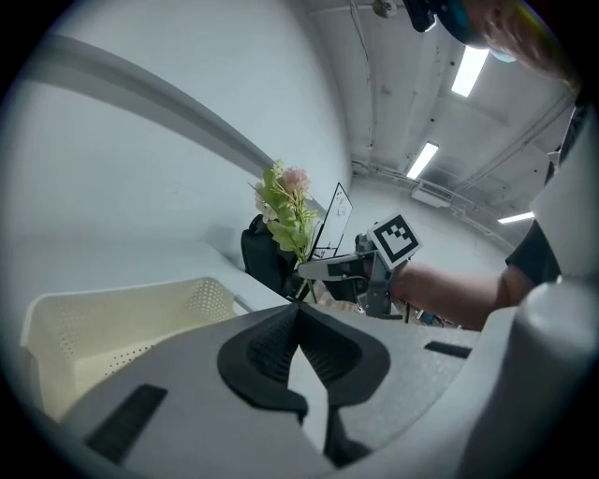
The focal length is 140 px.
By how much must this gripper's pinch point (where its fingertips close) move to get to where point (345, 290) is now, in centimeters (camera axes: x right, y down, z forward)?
(7.1, 3.7, 12.1)

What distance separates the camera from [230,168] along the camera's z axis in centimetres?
91.8

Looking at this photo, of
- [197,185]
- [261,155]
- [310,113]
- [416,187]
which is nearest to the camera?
[197,185]

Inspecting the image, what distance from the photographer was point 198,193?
0.779 meters

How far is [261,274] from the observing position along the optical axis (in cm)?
81.4

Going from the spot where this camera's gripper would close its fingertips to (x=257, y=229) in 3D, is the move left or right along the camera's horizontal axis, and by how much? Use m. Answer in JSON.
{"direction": "left", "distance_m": 0.230}

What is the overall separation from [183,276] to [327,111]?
2260 mm

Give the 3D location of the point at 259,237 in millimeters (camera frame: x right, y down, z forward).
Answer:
(-246, -9, 841)

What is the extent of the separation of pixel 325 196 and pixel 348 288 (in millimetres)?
2336

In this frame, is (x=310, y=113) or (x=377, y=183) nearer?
(x=310, y=113)

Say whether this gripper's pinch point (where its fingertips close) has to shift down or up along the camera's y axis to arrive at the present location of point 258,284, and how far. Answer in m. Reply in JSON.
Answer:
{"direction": "down", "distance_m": 0.159}

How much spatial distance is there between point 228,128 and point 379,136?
9.473ft

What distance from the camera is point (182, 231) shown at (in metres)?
0.760

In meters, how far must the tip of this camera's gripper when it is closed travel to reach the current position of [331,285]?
0.136

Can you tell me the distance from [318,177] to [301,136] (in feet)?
2.364

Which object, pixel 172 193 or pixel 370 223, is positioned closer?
pixel 172 193

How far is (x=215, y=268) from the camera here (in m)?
0.596

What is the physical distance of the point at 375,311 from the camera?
0.180 metres

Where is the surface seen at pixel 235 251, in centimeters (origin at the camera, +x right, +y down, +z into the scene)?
(-60.5, 11.8, 124.9)

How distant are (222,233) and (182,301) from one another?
3.006ft

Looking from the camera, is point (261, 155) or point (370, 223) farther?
point (370, 223)

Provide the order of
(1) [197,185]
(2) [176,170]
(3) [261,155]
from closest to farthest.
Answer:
(2) [176,170], (1) [197,185], (3) [261,155]

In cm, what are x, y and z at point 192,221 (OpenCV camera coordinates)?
(-71.3, -11.5, 80.0)

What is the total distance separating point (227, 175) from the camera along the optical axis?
3.010 feet

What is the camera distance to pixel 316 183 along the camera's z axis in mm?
1928

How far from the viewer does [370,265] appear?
7.55 inches

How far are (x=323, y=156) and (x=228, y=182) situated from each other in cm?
145.2
